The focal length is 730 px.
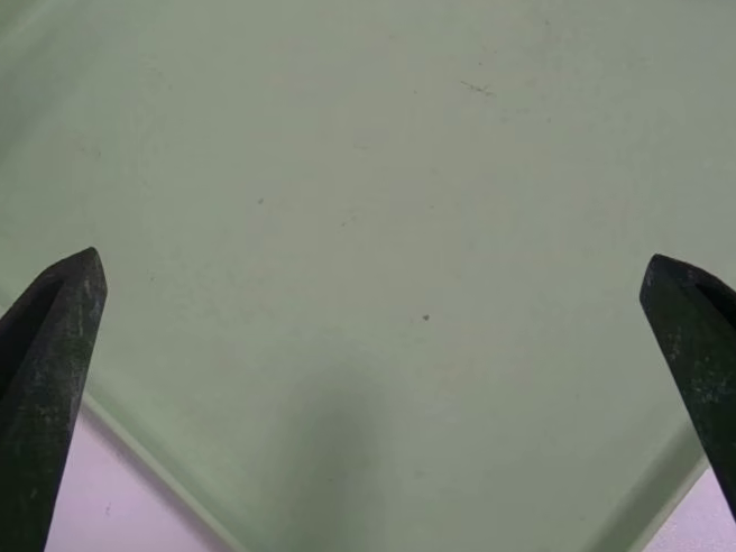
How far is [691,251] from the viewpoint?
232 millimetres

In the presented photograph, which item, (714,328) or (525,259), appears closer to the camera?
(714,328)

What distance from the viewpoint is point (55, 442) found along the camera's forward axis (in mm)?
95

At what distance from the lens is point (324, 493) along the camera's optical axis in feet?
0.69

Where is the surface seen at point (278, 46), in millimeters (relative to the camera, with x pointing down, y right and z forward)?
(-78, -31, 249)

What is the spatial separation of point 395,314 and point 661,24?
0.14 metres

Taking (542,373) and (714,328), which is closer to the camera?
(714,328)

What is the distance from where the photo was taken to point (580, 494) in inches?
8.36

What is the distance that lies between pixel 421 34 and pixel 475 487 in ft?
0.49

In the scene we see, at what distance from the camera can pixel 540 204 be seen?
235 mm

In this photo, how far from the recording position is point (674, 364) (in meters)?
0.12

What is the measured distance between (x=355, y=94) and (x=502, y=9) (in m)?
0.06

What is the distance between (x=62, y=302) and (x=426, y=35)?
18.3cm

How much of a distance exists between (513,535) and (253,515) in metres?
0.08

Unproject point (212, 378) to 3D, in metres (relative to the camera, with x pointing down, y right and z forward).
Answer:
(0.032, -0.048, 0.219)

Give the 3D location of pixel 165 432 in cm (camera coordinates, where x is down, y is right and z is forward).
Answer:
(4.8, -6.2, 21.5)

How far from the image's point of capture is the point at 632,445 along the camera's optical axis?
8.50 inches

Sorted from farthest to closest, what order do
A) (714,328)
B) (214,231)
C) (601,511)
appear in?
(214,231)
(601,511)
(714,328)

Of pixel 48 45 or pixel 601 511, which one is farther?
pixel 48 45

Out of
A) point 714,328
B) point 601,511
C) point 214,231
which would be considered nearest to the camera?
point 714,328

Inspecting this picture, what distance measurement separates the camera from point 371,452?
0.21 m

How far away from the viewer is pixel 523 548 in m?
0.21

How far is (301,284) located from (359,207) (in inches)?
1.24
